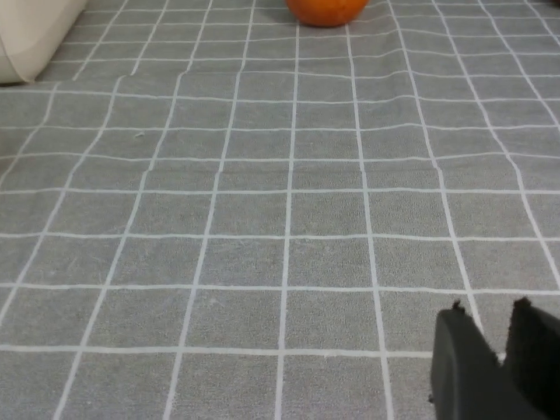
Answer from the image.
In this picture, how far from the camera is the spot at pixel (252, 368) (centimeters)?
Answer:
24.8 centimeters.
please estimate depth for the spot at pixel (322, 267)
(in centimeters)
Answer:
29.5 centimeters.
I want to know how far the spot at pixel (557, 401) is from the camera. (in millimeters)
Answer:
86 millimeters.
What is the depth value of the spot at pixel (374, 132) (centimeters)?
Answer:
39.5 centimeters.
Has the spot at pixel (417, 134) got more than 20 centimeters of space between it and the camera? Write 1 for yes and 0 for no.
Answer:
1
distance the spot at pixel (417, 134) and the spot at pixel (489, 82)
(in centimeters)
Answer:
10.4 centimeters.
